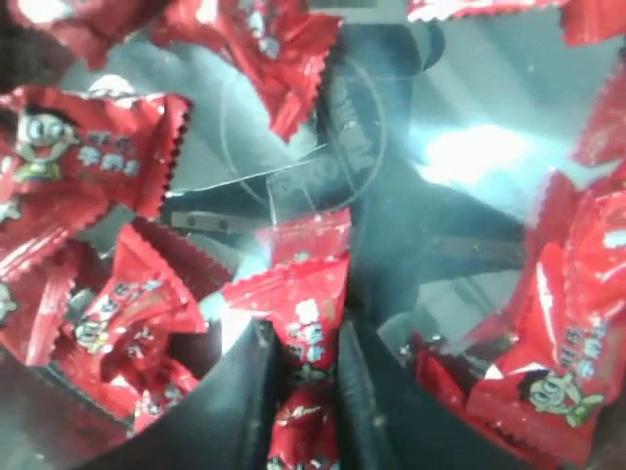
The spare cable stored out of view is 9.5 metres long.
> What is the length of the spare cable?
9.5 metres
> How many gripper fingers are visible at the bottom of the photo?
Two gripper fingers are visible.
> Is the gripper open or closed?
The gripper is at least partly open, as its fingers are apart with a red wrapped candy between them.
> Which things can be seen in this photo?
The photo shows red wrapped candies, a shiny surface with reflections, and the dark fingers of a gripper.
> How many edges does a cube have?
A cube has twelve edges.
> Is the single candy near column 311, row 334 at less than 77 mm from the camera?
no
